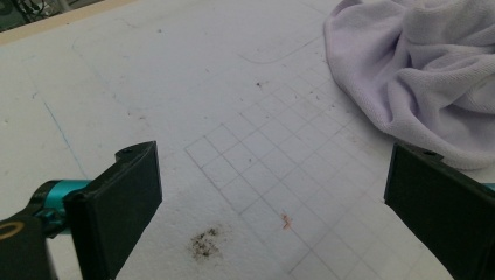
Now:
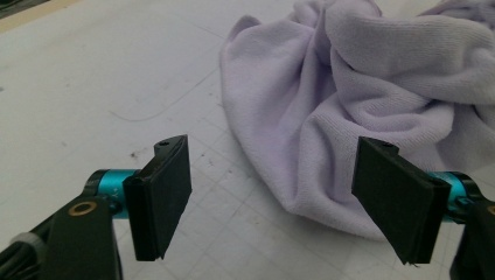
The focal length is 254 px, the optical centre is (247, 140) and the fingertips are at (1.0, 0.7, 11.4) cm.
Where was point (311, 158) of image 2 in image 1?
[400, 98]
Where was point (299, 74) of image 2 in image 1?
[395, 44]
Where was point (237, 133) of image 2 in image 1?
[341, 79]
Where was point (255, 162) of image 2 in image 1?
[356, 98]
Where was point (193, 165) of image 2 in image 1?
[304, 97]
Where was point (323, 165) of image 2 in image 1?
[409, 102]
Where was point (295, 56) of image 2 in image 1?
[394, 30]
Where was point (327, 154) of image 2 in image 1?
[411, 96]
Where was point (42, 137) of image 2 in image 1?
[191, 64]
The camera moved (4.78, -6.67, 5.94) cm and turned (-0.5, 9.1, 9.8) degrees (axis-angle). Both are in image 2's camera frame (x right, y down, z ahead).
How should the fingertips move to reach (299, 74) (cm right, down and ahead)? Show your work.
Match in image 1: (395, 44)
Lens distortion: small
Corrected for the turn = (395, 44) rotated by (0.5, -9.1, -9.8) degrees = (329, 29)
Parallax in y = 29 - 74 = -45 px
Pixels from centre = 29 - 140 = -111 px
Depth = (focal length * move down - pixels from centre * move ahead) / parallax = (254 * (-6.67) - (-111) * 5.94) / (-45) = (-1694.18 - (-659.34)) / (-45) = -1034.84 / (-45) = 23.0 cm
Right of the camera = (x - centre x) * depth / focal length = (299 - 247) * 23.0 / 254 = 4.7 cm
Down from the camera = (y - centre y) * depth / focal length = (74 - 140) * 23.0 / 254 = -6.0 cm
From the fingertips = (right, down, depth) - fingertips = (4.7, -6.0, 23.0) - (1.0, 0.7, 11.4) = (3.7, -6.7, 11.6) cm
Between the fingers? no
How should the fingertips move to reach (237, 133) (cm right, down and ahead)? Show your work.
Match in image 1: (341, 79)
Lens distortion: small
Corrected for the turn = (341, 79) rotated by (0.5, -9.1, -9.8) degrees = (286, 68)
Parallax in y = 68 - 133 = -65 px
Pixels from centre = 68 - 140 = -72 px
Depth = (focal length * move down - pixels from centre * move ahead) / parallax = (254 * (-6.67) - (-72) * 5.94) / (-65) = (-1694.18 - (-427.68)) / (-65) = -1266.5 / (-65) = 19.5 cm
Right of the camera = (x - centre x) * depth / focal length = (237 - 247) * 19.5 / 254 = -0.8 cm
Down from the camera = (y - centre y) * depth / focal length = (133 - 140) * 19.5 / 254 = -0.5 cm
From the fingertips = (right, down, depth) - fingertips = (-0.8, -0.5, 19.5) - (1.0, 0.7, 11.4) = (-1.8, -1.2, 8.1) cm
Between the fingers? no
